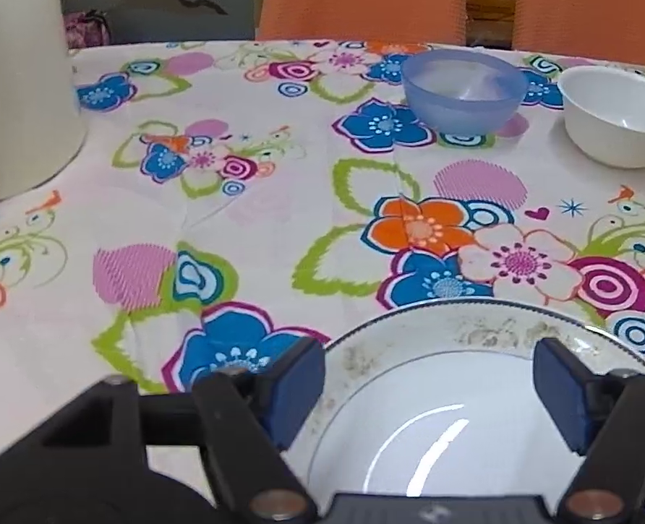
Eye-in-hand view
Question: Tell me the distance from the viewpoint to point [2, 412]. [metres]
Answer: Roughly 0.230 metres from the viewpoint.

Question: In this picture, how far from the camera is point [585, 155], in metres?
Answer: It's roughly 0.377 metres from the lens.

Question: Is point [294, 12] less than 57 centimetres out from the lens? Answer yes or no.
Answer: No.

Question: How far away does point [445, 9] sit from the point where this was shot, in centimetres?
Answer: Point [445, 9] sits about 83.7 centimetres away.

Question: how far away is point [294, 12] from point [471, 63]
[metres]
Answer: Somewhere around 0.580 metres.

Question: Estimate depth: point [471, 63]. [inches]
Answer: It's roughly 16.4 inches from the lens.

